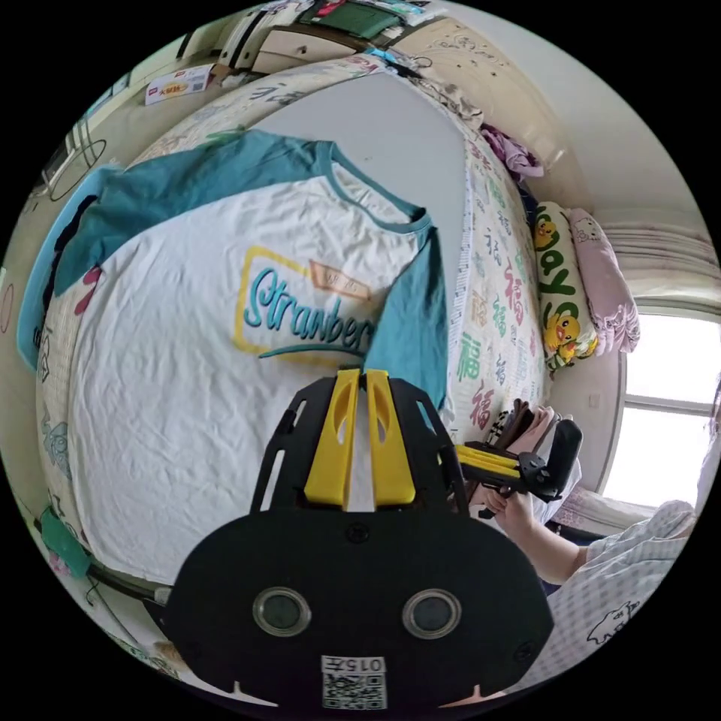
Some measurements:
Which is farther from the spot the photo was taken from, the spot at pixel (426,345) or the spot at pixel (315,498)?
the spot at pixel (426,345)
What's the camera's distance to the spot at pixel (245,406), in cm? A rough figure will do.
19 centimeters
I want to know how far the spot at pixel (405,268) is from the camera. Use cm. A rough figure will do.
30 centimeters
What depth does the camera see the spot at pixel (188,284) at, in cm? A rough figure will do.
15 centimeters
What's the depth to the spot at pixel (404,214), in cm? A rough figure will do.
29 centimeters
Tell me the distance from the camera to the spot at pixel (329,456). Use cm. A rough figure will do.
7 centimeters
